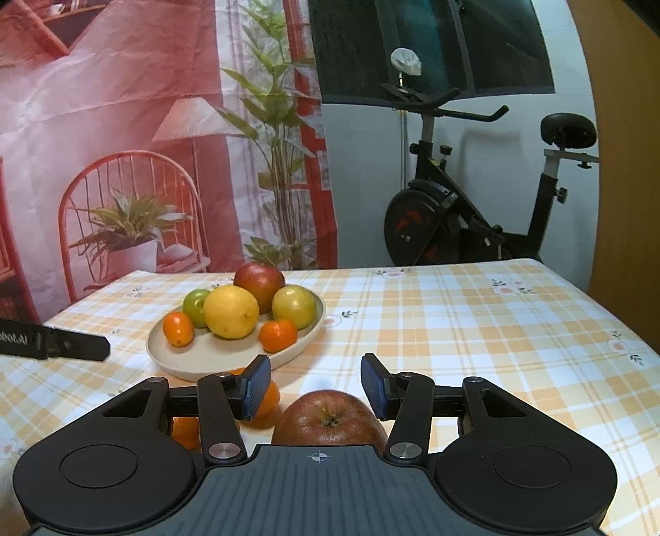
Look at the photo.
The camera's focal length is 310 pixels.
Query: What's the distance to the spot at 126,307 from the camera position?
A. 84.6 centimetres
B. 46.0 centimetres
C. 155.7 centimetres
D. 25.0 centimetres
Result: B. 46.0 centimetres
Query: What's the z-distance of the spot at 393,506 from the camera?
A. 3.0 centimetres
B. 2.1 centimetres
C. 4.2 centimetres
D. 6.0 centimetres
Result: C. 4.2 centimetres
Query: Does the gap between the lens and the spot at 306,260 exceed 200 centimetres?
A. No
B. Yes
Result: A. No
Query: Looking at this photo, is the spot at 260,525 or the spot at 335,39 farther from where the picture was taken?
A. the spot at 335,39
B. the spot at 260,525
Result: A. the spot at 335,39
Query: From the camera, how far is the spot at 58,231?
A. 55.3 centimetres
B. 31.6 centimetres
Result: A. 55.3 centimetres
